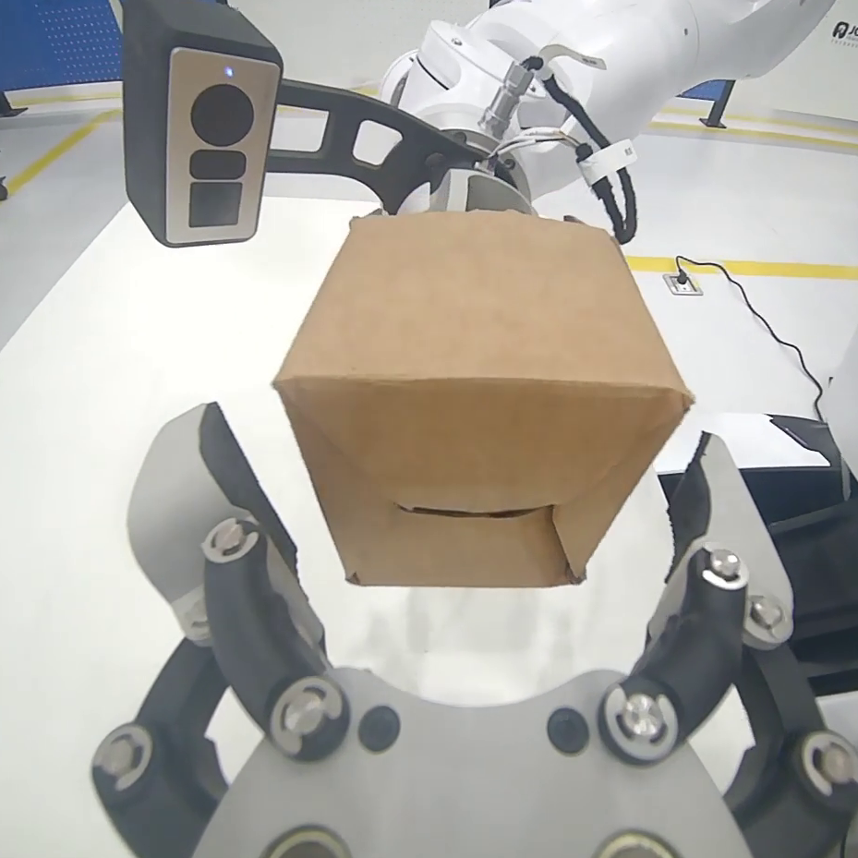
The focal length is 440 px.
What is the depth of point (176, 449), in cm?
9.2
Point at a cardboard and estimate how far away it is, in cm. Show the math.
Position in the image: (481, 388)
Edge pixels: (281, 397), (691, 401)
Size in the image = sqrt((691 - 281)**2 + (401 - 397)**2) = 410 px
Real size ~ 8.0 cm
Depth = focal length * real size / size in the image = 440 * 8.0 / 410 = 8.6 cm
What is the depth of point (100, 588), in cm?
27.2
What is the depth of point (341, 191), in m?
1.91
